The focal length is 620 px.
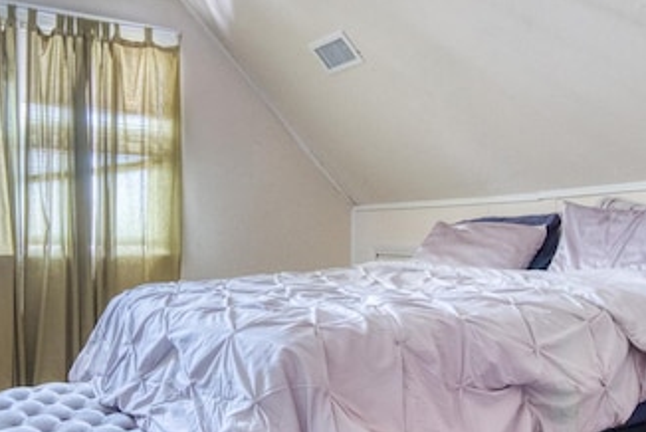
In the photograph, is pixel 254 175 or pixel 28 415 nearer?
pixel 28 415

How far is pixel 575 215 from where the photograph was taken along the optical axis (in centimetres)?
298

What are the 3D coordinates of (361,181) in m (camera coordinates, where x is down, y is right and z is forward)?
(-0.24, 0.25, 4.47)

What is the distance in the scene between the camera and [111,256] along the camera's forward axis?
339 centimetres

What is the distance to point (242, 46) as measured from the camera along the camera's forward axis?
4.00 meters

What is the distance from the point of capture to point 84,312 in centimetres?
327

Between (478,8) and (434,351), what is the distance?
1852 millimetres

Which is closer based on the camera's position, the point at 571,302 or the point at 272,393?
the point at 272,393

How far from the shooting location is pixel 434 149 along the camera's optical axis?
149 inches

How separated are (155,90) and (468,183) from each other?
195cm

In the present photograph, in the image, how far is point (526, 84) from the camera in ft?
10.2

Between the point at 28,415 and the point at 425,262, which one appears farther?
the point at 425,262

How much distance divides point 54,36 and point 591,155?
2847 mm

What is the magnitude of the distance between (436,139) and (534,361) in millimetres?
2152

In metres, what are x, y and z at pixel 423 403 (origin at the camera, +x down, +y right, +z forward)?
(0.46, 0.24, 1.52)

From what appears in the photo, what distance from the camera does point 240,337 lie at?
147 cm

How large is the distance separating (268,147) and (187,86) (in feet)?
2.35

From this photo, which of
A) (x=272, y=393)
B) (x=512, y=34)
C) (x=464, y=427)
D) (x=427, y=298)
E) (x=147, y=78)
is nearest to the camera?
(x=272, y=393)

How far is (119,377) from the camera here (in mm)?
1936

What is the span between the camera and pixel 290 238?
4397mm

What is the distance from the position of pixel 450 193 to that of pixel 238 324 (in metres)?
2.70

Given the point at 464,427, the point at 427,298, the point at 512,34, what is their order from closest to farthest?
1. the point at 464,427
2. the point at 427,298
3. the point at 512,34

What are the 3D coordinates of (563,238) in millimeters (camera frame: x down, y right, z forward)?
(114, 1075, 3003)
